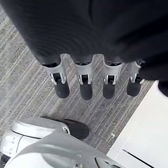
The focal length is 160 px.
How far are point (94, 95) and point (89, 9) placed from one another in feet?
1.871

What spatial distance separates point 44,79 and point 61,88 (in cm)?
45.9

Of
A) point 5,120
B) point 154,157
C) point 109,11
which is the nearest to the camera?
point 109,11

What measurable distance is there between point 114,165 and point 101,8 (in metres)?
0.140

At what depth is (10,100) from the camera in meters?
0.608

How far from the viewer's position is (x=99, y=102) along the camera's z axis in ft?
2.054

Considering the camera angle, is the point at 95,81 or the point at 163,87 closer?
the point at 163,87

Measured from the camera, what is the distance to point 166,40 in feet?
0.209

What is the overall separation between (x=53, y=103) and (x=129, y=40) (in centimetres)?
57.1

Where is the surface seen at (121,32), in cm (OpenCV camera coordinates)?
(1.7, -2.3, 7.1)

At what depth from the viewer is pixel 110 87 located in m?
0.200

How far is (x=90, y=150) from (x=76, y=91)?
480 millimetres

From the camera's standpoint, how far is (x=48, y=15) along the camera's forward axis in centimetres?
7.1

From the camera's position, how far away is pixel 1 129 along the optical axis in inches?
23.32

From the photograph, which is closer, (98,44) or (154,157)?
(98,44)

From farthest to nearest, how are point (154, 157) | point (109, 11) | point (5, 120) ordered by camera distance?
point (5, 120) → point (154, 157) → point (109, 11)

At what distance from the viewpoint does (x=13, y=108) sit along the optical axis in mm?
605

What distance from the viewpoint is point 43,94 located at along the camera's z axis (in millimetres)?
620

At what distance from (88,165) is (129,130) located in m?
0.467

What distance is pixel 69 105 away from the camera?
622 mm

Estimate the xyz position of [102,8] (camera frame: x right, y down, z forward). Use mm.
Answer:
(7, -28, 63)

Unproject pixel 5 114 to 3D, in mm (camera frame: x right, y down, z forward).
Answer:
(-274, 108, 599)
